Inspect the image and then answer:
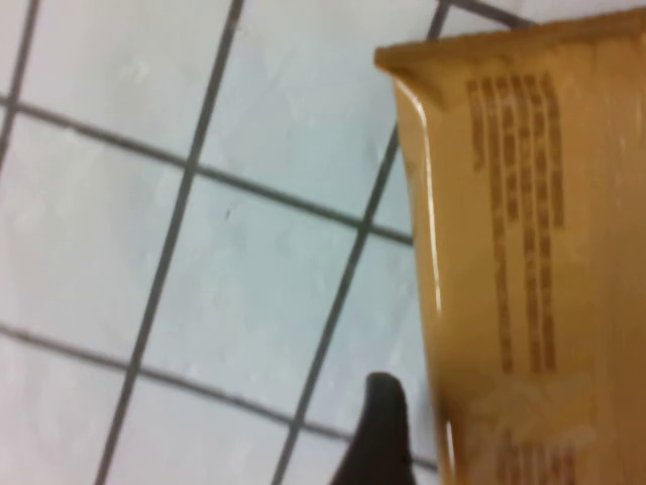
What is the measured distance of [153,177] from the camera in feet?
0.474

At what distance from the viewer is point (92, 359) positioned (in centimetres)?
15.4

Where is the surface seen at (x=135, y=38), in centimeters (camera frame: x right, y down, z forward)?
(-4.1, -4.9, 13.8)

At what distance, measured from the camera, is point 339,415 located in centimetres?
15.6

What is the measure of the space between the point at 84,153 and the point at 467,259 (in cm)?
9.1

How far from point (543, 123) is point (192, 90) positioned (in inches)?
3.02

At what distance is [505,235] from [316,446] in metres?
0.073

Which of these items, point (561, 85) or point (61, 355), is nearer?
point (561, 85)

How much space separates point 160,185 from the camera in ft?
0.475

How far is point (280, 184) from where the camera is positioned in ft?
0.473

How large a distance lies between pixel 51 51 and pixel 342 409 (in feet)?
0.358

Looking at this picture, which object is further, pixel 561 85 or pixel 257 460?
pixel 257 460

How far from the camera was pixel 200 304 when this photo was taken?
0.151 metres

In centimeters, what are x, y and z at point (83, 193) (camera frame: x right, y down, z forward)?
(-5.6, -1.5, 14.6)

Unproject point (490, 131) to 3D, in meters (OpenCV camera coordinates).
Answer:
(0.034, -0.025, 0.125)

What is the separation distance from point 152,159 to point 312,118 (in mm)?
38

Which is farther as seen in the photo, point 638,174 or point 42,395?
point 42,395

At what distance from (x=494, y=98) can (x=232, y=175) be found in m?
0.060

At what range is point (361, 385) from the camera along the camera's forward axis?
0.504ft

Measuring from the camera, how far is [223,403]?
0.156 meters

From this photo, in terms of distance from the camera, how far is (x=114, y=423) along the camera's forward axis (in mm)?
157
